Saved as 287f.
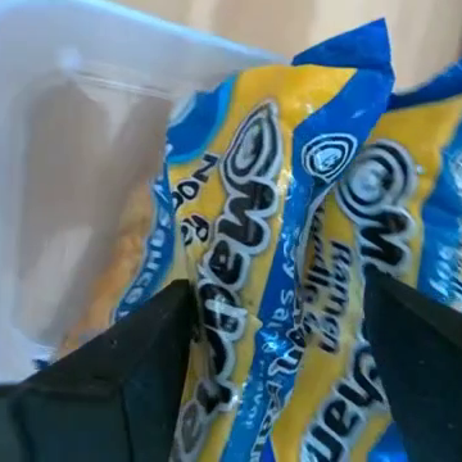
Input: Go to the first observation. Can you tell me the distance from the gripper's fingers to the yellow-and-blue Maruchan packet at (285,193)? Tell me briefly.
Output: The yellow-and-blue Maruchan packet at (285,193) is 1.2 inches away.
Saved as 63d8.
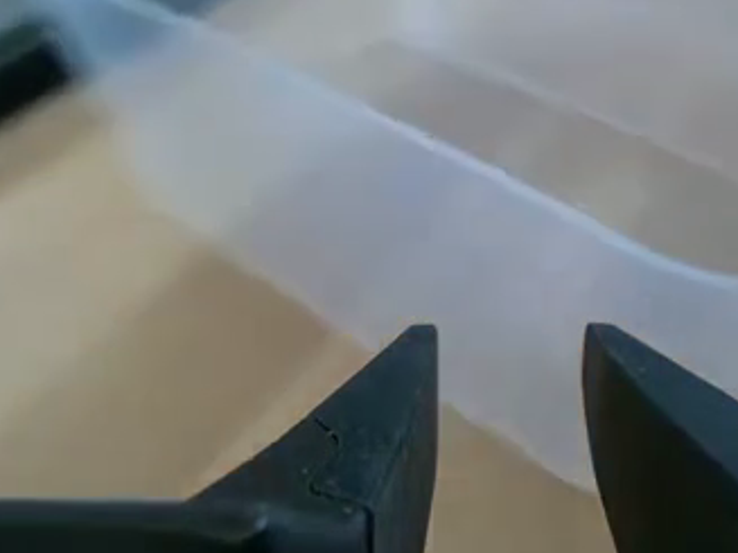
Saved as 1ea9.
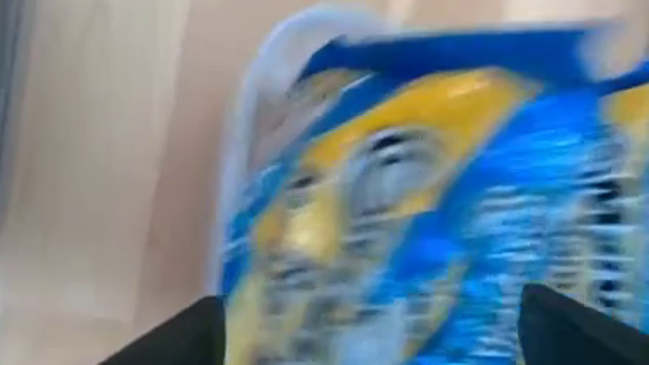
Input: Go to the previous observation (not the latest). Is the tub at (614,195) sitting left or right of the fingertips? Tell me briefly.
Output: I'd say right.
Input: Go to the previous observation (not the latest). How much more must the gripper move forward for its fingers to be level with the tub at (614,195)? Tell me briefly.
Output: Around 4.8 inches forward.
